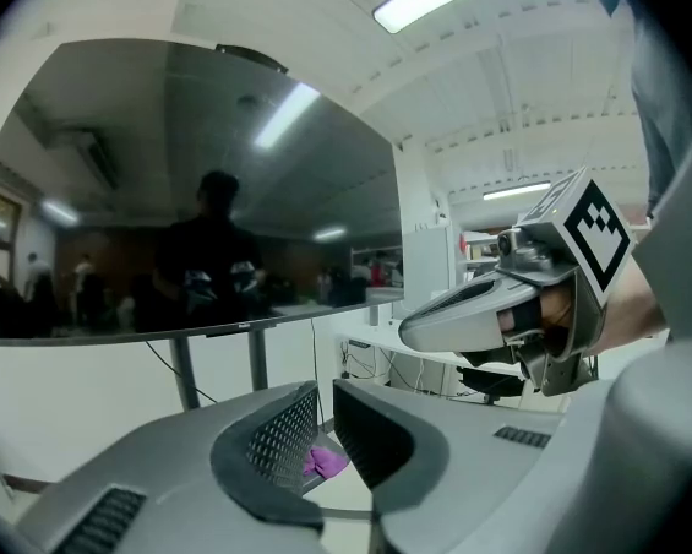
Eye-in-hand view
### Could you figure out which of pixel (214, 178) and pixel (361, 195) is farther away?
Pixel (361, 195) is the farther one.

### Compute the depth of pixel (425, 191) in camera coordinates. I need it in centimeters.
227.4 cm, roughly.

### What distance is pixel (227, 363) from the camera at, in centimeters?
I'd estimate 70.4 cm.

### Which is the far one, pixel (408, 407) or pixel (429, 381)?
That's pixel (429, 381).

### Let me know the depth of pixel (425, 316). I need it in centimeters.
13.6 cm, roughly.

